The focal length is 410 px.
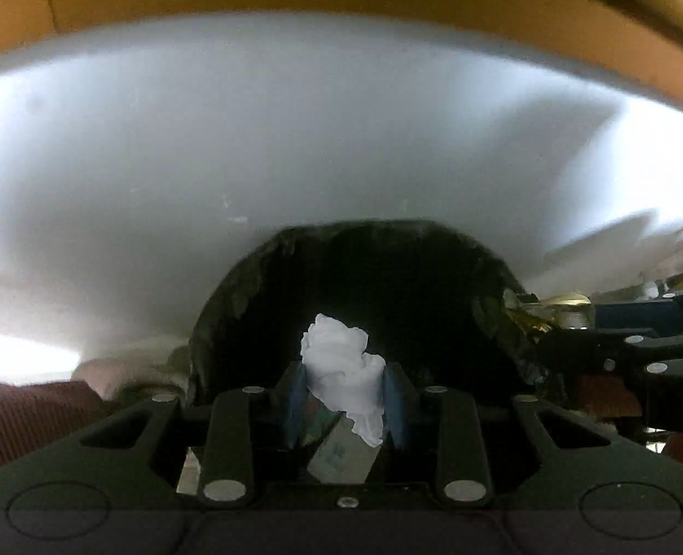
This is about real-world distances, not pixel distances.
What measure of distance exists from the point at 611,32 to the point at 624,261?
1.999 ft

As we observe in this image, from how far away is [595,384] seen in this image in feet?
0.422

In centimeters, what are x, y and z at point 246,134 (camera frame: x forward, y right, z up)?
(18.2, -4.5, 6.8)

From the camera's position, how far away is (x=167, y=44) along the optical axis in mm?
122

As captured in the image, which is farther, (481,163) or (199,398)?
(481,163)

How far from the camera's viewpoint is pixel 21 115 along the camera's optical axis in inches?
4.99

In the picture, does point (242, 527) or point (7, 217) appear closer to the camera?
point (242, 527)

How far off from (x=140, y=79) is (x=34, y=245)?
0.164m

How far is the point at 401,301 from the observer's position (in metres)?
0.340

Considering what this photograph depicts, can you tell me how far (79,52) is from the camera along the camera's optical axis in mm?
111

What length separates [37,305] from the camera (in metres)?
0.300

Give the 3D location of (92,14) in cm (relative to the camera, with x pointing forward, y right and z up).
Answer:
(8.5, -7.4, 7.7)

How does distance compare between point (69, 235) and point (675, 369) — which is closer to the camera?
point (675, 369)

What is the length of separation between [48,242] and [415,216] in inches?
10.33

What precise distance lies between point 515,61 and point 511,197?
0.148 metres

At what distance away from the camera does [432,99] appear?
18.1 centimetres

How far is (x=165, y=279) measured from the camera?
1.001 ft
